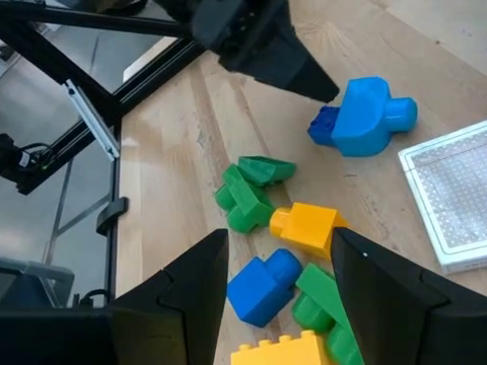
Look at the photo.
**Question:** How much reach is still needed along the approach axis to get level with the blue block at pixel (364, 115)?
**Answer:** 6.8 in

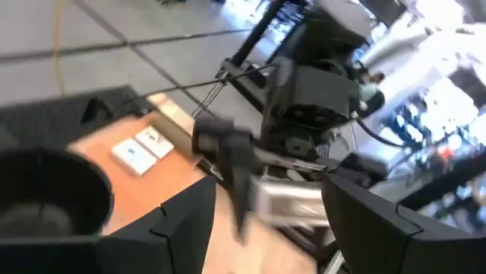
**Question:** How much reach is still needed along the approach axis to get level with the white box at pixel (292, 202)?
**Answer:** 2.6 in

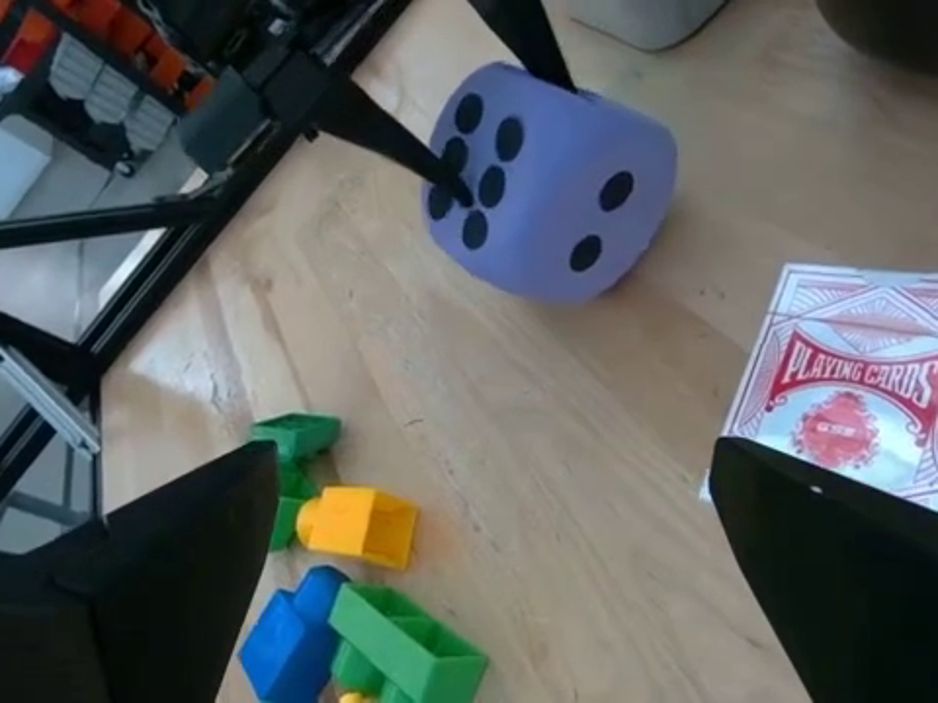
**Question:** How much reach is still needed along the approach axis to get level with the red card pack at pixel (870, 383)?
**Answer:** 3.2 in

